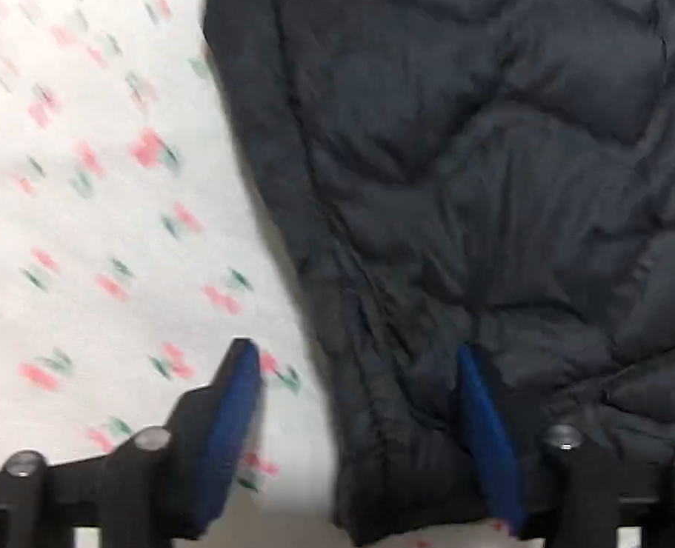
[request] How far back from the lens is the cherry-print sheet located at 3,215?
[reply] around 13.7 cm
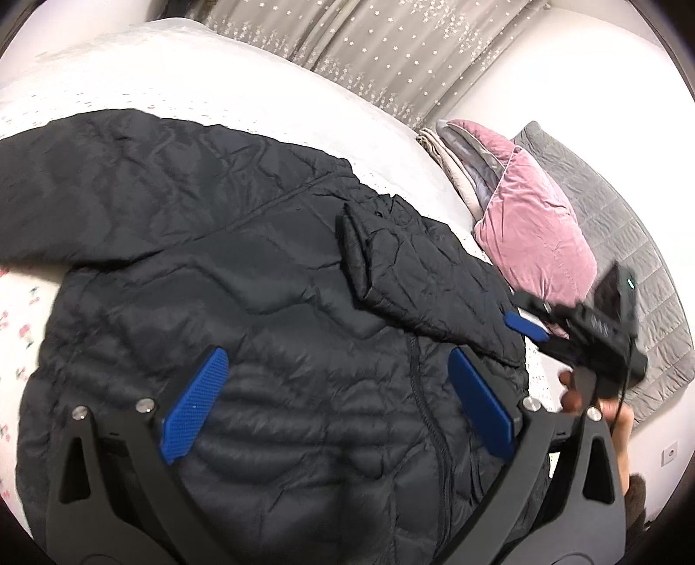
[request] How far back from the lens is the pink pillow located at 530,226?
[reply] around 57.8 cm
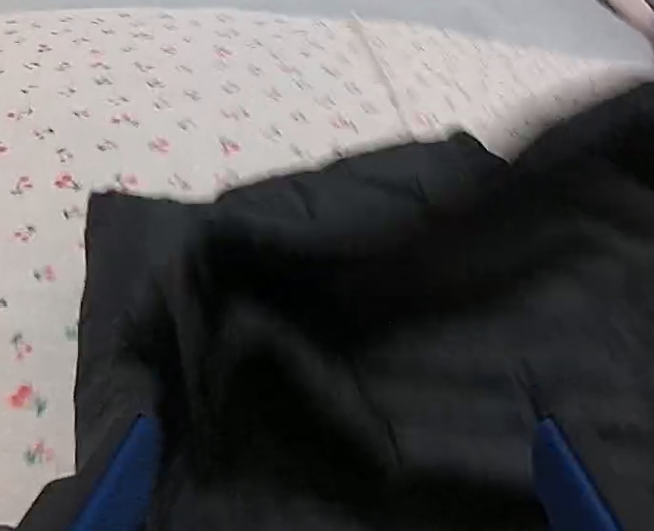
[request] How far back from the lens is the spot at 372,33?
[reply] around 54.2 cm
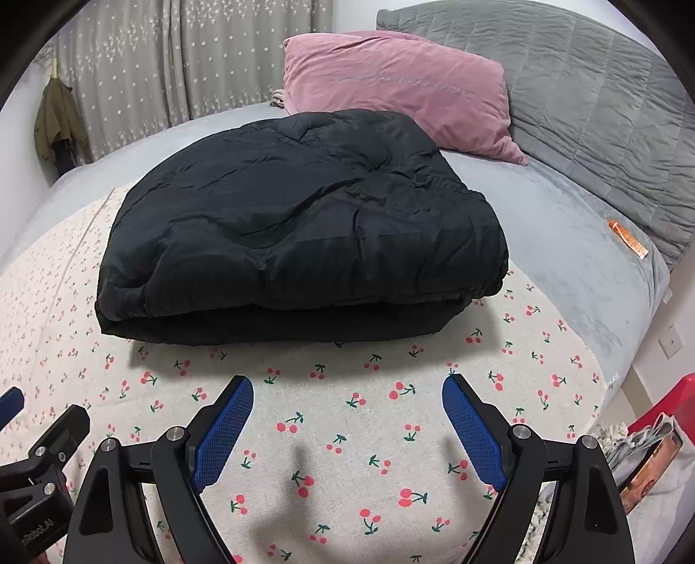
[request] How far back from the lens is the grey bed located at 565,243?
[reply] around 30.4 cm
